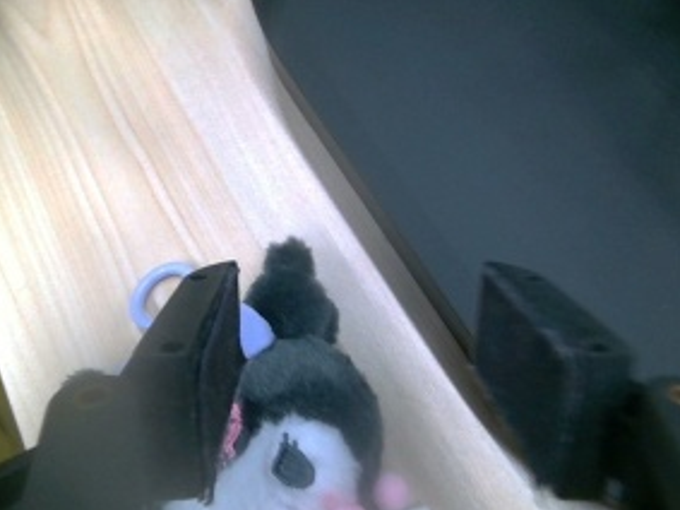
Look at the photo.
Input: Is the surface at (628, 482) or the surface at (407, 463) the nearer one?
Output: surface at (628, 482)
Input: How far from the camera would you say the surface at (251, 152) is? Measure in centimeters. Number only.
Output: 20.3
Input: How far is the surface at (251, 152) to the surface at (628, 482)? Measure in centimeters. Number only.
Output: 16.8
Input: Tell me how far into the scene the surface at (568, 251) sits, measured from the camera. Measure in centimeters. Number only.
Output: 18.2
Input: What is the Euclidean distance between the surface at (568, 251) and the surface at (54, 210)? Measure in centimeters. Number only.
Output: 19.4
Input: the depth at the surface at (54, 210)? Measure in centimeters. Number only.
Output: 20.3
